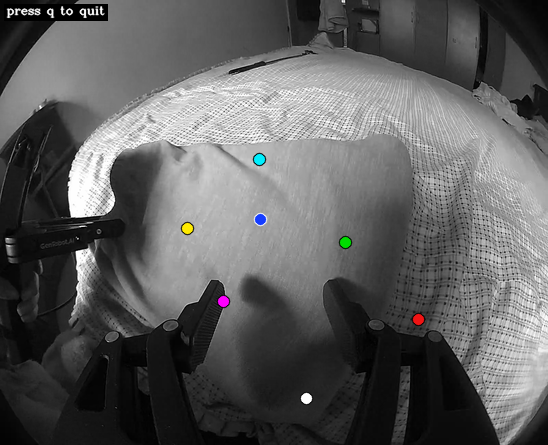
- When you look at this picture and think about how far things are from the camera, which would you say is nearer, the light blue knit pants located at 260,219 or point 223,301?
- In this photo, of the light blue knit pants located at 260,219 and point 223,301, the one closer to the camera is point 223,301.
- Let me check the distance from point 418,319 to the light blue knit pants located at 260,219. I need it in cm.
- As the crow flies, point 418,319 to the light blue knit pants located at 260,219 is 13.3 cm.
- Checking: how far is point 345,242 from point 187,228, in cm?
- The straight-line distance between point 345,242 and point 187,228 is 12.0 cm.
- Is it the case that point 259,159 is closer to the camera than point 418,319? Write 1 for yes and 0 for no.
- 0
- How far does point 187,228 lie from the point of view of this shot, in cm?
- The range from the camera to point 187,228 is 16.0 cm.
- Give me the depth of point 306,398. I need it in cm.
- The range from the camera to point 306,398 is 9.1 cm.
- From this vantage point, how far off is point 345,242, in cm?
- The estimated depth of point 345,242 from the camera is 12.4 cm.
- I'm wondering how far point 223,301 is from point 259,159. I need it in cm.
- As the crow flies, point 259,159 to point 223,301 is 11.1 cm.
